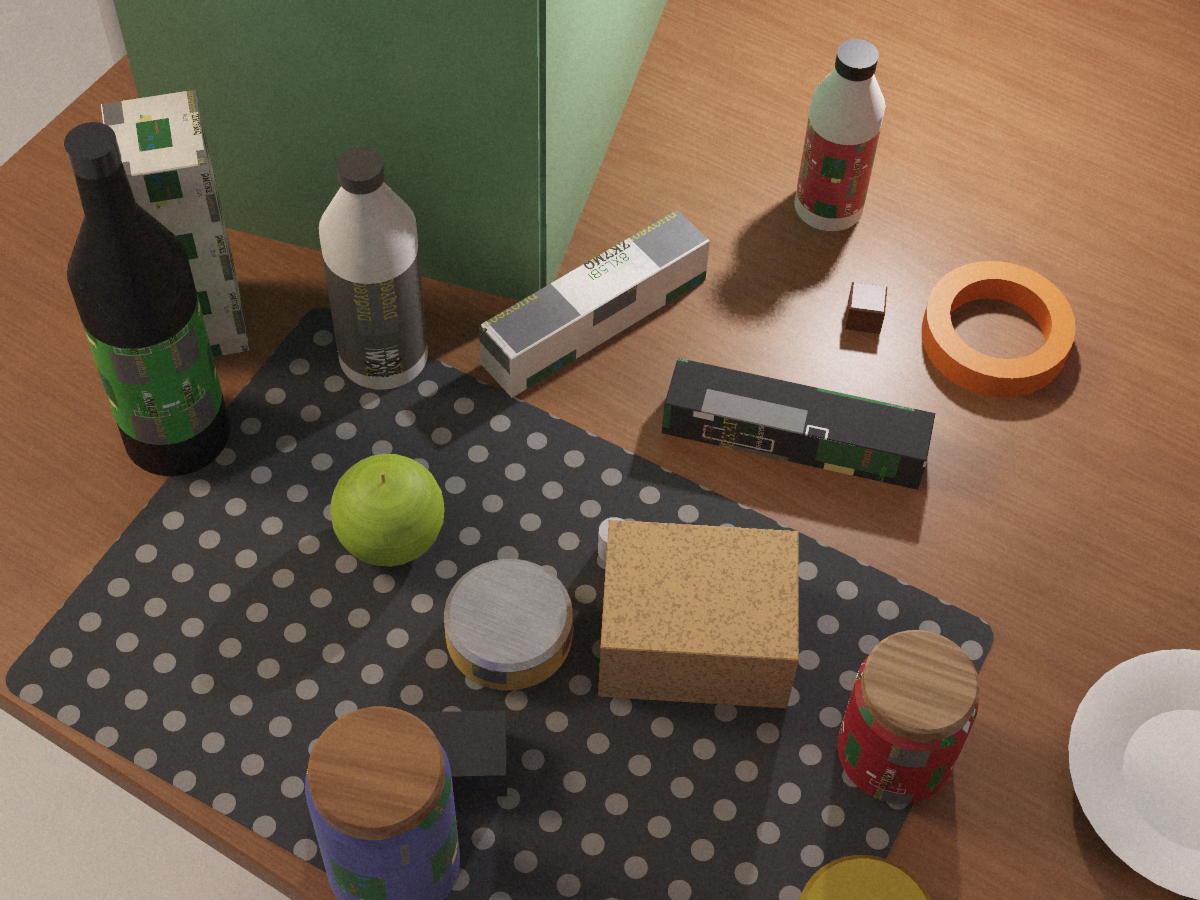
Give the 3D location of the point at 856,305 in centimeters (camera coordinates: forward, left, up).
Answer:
(136.4, -19.2, 10.8)

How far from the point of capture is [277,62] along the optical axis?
1.254 meters

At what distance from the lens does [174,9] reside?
124.1 centimetres

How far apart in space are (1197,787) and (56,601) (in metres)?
0.765

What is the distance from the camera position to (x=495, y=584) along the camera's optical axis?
1.213 meters

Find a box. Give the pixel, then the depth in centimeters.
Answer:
[700, 614], 116.5 centimeters

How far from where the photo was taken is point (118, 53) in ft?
7.261

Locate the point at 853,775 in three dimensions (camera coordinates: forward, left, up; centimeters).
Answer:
(116.5, -16.2, -20.8)

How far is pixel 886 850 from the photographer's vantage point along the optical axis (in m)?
1.153

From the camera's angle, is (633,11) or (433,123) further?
(633,11)

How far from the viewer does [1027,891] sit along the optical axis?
1141mm

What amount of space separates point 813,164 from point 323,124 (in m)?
0.372

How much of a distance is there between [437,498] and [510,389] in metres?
0.136

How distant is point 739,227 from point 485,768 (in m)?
0.512

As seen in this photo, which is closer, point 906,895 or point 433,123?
point 906,895

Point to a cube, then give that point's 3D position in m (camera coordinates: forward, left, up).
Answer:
(866,307), at (1.363, -0.199, 0.106)

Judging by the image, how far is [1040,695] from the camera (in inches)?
47.91

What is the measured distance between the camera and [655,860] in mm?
1145

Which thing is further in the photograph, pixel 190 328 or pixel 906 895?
pixel 190 328
